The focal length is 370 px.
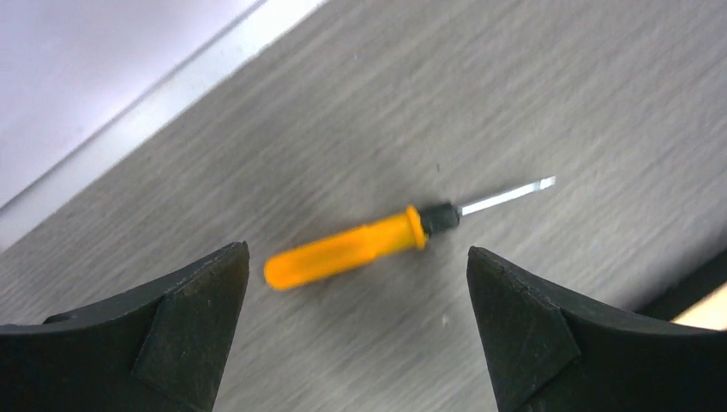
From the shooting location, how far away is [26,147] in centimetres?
17.4

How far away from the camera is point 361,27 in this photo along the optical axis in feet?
0.57

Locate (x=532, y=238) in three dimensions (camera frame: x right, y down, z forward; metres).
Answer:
(0.078, 0.014, 0.170)

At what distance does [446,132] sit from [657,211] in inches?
4.08

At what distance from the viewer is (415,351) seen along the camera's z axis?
6.75 inches

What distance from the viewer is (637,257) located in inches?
6.64

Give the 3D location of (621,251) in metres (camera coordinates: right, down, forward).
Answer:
(0.119, 0.020, 0.169)

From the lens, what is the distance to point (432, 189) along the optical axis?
0.17m

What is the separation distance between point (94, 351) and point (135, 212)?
0.428ft

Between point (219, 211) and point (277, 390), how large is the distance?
88 mm

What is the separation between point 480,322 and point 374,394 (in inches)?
2.79

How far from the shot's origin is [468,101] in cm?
17.1

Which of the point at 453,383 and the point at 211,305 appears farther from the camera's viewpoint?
the point at 453,383

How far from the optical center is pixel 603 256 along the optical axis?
0.555 ft

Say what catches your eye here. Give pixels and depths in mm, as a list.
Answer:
- screwdriver [360,243]: 158 mm

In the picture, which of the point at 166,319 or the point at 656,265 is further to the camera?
the point at 656,265

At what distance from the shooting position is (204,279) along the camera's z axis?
108mm

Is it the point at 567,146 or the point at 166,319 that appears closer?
the point at 166,319
